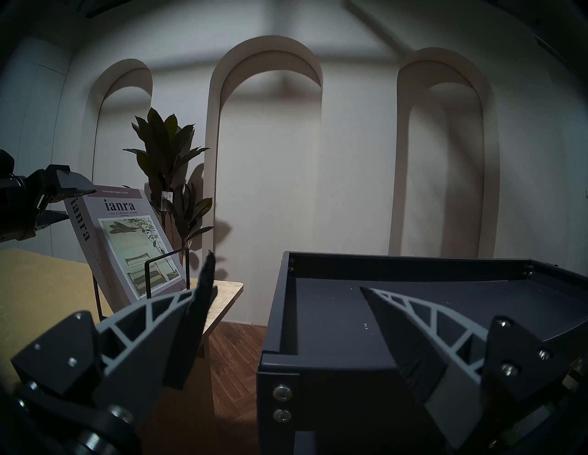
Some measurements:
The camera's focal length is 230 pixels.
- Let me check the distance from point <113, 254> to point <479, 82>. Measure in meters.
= 2.33
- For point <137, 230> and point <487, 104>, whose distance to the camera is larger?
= point <487, 104>
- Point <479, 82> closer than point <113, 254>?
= no
